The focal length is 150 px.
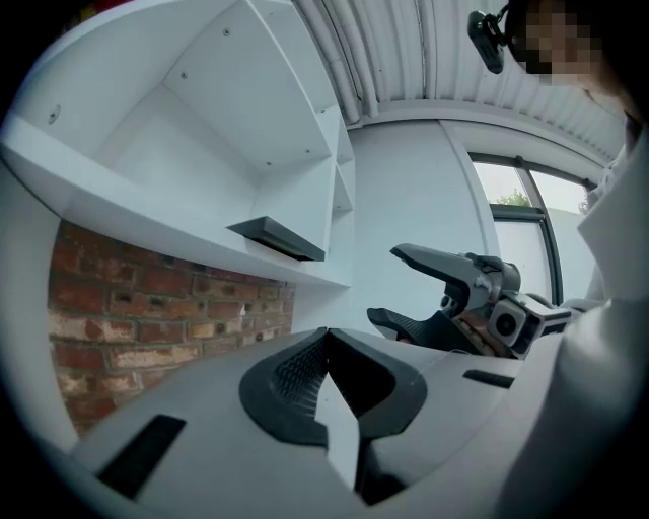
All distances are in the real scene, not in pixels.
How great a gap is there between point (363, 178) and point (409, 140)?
602mm

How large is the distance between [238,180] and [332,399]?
87.0 cm

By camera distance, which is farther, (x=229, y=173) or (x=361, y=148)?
(x=361, y=148)

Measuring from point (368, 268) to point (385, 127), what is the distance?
4.608ft

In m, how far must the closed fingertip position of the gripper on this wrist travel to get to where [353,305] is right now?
0.836

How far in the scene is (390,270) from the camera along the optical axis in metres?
0.867

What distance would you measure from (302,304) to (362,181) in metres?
0.980

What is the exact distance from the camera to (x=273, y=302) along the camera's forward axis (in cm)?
62.8

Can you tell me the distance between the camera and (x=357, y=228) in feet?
3.316

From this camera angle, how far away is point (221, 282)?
40.8 cm

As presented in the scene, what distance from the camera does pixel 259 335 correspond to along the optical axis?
1.777ft

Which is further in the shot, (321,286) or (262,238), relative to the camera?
(321,286)

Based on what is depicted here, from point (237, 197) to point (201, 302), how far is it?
310 mm

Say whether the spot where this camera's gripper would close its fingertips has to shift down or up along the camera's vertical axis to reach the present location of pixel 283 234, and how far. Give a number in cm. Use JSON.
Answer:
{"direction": "up", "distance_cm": 7.6}

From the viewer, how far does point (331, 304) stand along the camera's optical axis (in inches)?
23.87

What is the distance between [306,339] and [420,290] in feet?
2.907

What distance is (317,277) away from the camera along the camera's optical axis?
31.0cm

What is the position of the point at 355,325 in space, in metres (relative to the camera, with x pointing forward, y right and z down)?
(0.861, 0.178, 0.405)

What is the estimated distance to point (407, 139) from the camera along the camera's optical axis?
1054 mm

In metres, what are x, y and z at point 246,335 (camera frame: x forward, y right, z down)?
(0.485, -0.283, 0.278)

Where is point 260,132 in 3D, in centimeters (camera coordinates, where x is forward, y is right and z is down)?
(30.3, -16.4, -31.6)

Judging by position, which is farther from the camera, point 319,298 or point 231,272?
point 319,298

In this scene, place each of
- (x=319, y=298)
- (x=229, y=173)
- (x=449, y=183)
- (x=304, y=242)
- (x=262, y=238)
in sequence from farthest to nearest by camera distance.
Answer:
(x=449, y=183)
(x=319, y=298)
(x=229, y=173)
(x=304, y=242)
(x=262, y=238)

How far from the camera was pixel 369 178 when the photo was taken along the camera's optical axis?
107.4 centimetres

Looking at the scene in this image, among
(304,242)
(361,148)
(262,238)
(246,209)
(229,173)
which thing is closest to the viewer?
(262,238)

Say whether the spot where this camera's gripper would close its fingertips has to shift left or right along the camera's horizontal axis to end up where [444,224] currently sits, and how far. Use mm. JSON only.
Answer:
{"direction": "right", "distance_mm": 734}

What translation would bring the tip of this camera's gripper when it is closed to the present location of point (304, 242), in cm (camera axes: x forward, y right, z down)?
(6.5, -3.2, -7.1)
